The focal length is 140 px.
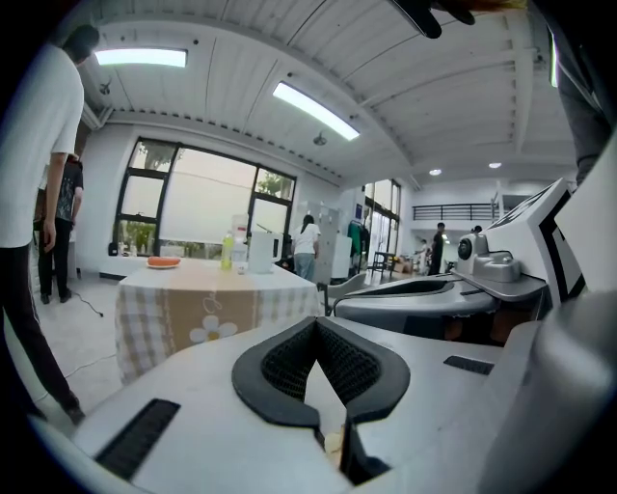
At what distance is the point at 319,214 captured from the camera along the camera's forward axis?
115.91 inches

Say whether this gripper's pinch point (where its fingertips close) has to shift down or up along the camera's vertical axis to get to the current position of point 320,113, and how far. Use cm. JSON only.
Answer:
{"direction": "up", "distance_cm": 159.7}

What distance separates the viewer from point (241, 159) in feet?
8.715

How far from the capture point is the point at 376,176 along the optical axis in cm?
291.9

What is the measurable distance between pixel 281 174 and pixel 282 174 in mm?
47

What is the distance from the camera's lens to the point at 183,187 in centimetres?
212.5

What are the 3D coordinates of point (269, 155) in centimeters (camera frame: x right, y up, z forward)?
(-88.1, 189.6, 270.4)

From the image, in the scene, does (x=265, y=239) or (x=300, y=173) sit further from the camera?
(x=300, y=173)

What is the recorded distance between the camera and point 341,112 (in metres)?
1.620

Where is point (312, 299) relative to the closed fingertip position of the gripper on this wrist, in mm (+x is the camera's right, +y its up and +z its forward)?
(-2, -211, 584)

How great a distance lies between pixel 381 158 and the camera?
2549mm

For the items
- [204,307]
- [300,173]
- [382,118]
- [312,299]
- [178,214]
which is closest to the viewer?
[204,307]

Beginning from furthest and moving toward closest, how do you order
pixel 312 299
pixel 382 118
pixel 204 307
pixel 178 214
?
pixel 178 214 → pixel 382 118 → pixel 312 299 → pixel 204 307

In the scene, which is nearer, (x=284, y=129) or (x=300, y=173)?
(x=284, y=129)

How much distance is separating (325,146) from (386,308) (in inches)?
124.24

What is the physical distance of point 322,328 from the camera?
95mm

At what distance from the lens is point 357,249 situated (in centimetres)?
375.7

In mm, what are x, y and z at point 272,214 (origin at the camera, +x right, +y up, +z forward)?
(-884, 712, 3181)

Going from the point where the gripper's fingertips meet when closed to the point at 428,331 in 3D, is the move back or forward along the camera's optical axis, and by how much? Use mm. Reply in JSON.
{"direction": "back", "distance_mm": 53}

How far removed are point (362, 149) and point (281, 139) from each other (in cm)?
154.9

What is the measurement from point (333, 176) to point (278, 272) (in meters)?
3.403

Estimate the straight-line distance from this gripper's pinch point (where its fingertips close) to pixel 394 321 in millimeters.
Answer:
57

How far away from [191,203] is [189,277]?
8.771 ft

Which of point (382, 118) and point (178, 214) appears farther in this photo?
point (178, 214)

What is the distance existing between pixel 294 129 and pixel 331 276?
3024 mm

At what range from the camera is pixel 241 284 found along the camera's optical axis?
22.03 inches

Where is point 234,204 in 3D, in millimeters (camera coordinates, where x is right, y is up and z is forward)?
(-1578, 867, 2731)
